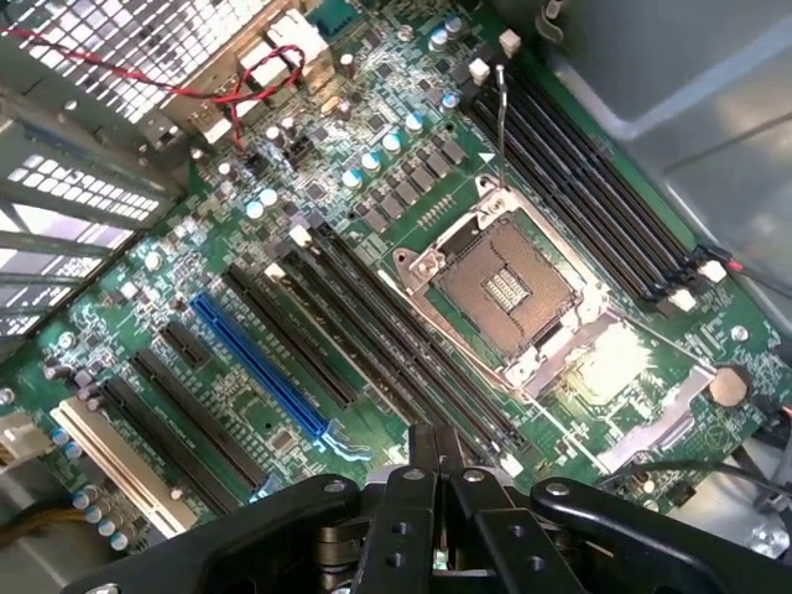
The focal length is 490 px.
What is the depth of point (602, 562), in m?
0.094
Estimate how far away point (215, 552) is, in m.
0.079
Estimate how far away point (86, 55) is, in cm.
15.8
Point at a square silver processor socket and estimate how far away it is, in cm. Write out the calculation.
Location: (514, 290)
Endpoints: (448, 226), (566, 356)
Size in the image = sqrt((566 - 448)^2 + (356 - 226)^2) = 176 px
Actual size ≈ 8.8 cm
Distance from the camera = focal length * actual size / size in the image = 490 * 8.8 / 176 = 24.5 cm
